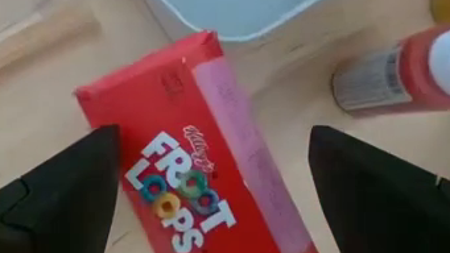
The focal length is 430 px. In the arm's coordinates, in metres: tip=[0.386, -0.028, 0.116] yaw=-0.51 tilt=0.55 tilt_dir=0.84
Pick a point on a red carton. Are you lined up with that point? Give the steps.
Red carton: pixel (203, 183)
Going straight down, the gripper lands at: (218, 147)
Error right in the picture ≈ -0.005 m
Error up in the picture ≈ -0.008 m
Picture right, in the arm's axes = (cos(yaw), sin(yaw)) = (cos(-0.51), sin(-0.51)) = (0.873, -0.488)
Picture up, in the arm's axes = (-sin(yaw), cos(yaw)) = (0.488, 0.873)
Move = error right × picture right + error up × picture up = -0.005 × (0.873, -0.488) + (-0.008) × (0.488, 0.873) = (-0.008, -0.005) m
New position = tip + move = (0.386, -0.028) + (-0.008, -0.005) = (0.378, -0.033) m
Distance to move = √((-0.008)² + (-0.005)²) = 0.009 m
Lined up (within 0.02 m)? 0.009 < 0.02, so yes
